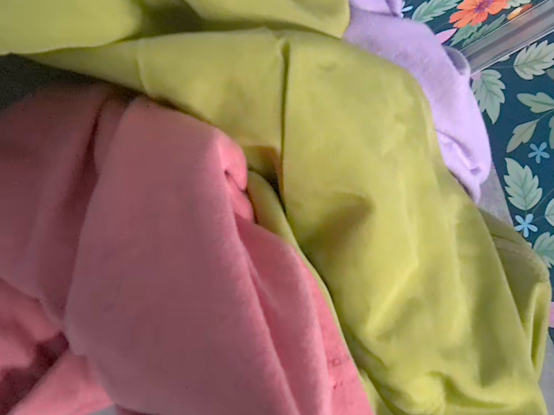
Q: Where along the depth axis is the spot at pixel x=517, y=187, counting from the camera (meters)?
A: approximately 0.674 meters
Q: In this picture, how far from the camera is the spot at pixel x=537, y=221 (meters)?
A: approximately 0.657 meters
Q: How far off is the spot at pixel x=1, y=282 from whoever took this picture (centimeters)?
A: approximately 17.1 centimeters
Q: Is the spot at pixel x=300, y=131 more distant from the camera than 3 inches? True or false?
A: true
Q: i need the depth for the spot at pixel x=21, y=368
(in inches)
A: approximately 6.9 inches
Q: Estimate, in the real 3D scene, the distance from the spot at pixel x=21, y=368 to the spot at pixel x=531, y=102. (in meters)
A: approximately 0.698 meters
